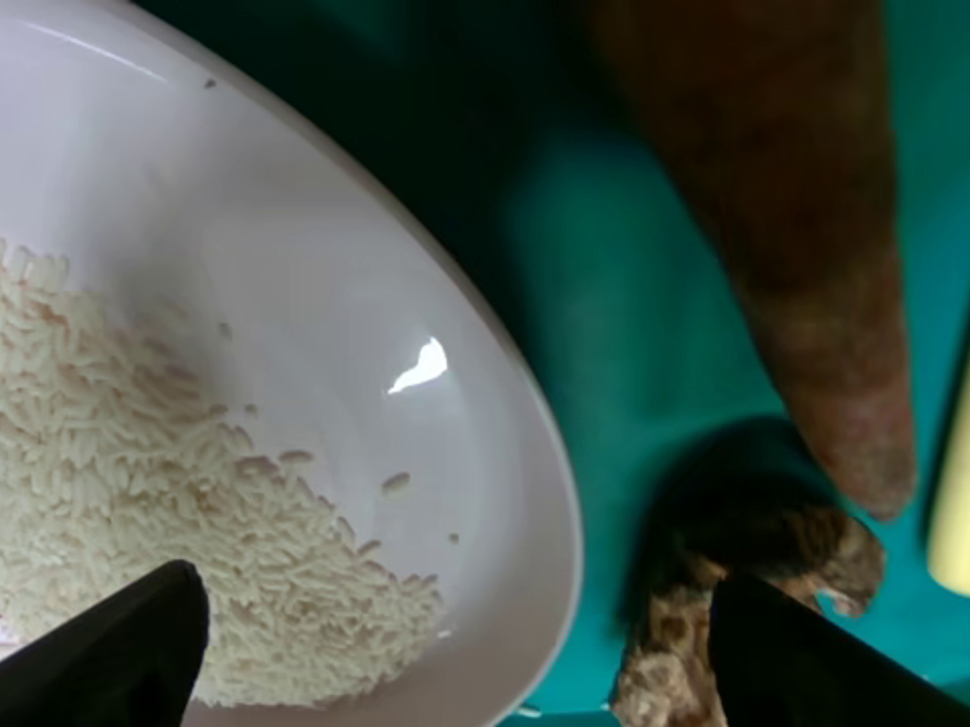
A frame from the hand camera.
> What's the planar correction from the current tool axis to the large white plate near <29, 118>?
Move the gripper 0.06 meters left and 0.06 meters up.
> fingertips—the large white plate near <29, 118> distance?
Distance is 0.09 meters.
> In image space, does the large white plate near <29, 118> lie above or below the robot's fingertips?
The large white plate near <29, 118> appears above the robot's fingertips in the photo.
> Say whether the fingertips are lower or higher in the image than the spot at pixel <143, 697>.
In the image, the fingertips appear higher than the spot at pixel <143, 697>.
